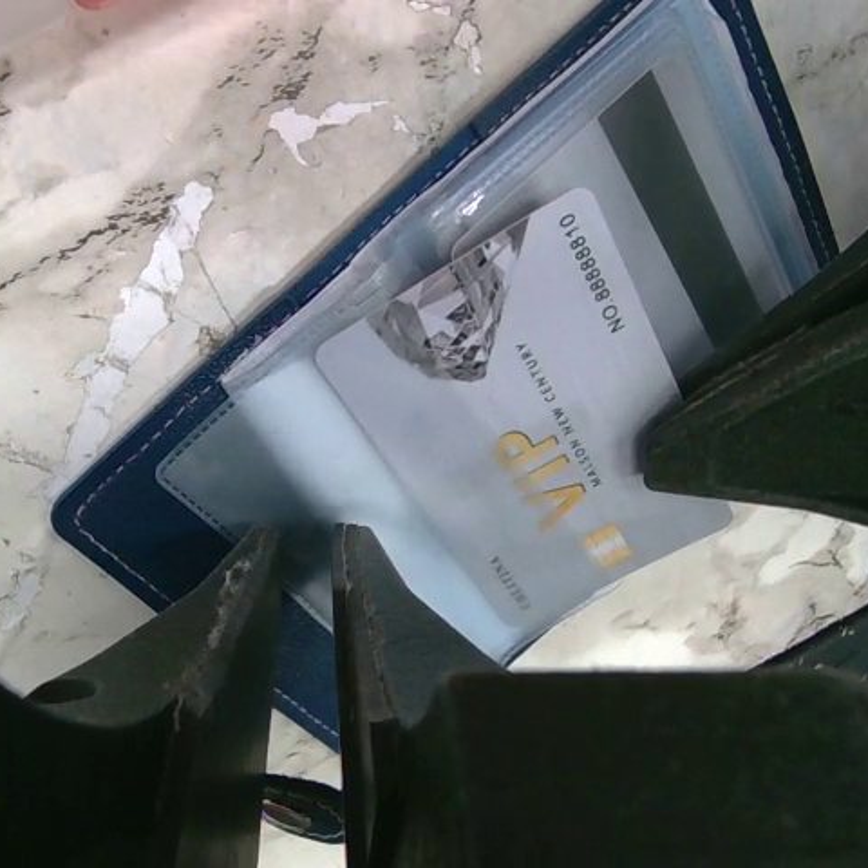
As viewed by the camera, the gripper fingers sit, relative to the silvery-grey credit card at (x=516, y=416), on the left.
The horizontal direction the silvery-grey credit card at (x=516, y=416) must move in the image to reach the card holder at (x=134, y=527) is left.
